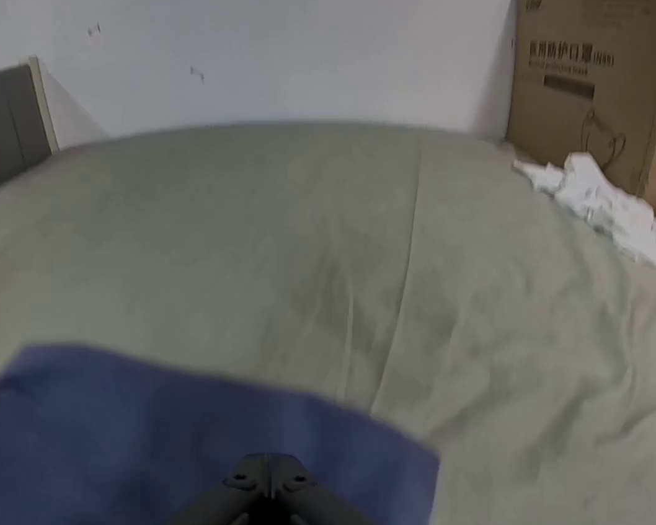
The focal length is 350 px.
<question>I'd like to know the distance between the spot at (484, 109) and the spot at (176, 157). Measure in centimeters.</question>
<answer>Around 88.0 centimeters.</answer>
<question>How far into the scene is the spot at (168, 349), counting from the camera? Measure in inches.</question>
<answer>Around 8.2 inches.</answer>
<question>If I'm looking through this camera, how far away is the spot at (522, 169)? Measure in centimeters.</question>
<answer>Around 64.6 centimeters.</answer>
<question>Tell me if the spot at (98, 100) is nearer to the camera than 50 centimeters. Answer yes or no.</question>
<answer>No.</answer>
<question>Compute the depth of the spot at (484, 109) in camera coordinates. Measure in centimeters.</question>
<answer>Around 96.8 centimeters.</answer>
